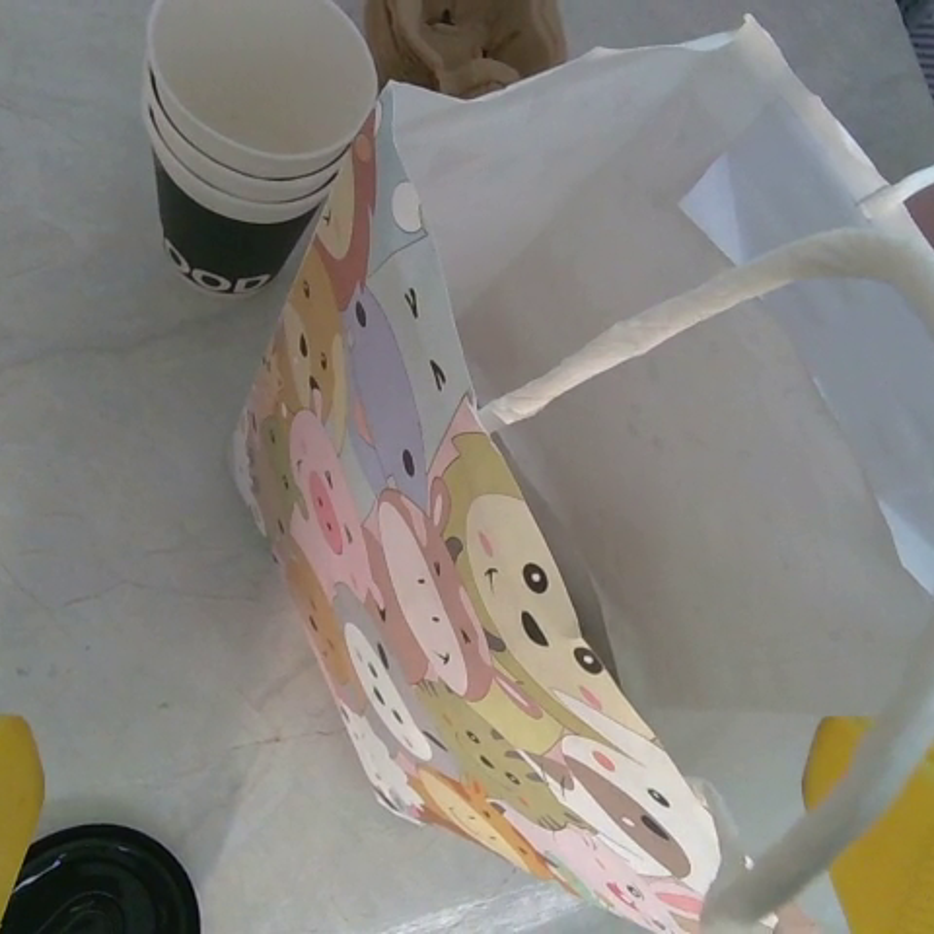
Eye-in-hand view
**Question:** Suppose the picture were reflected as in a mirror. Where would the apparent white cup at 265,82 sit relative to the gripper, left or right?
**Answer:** Right.

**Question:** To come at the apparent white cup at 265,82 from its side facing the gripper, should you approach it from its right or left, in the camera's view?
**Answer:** Right.

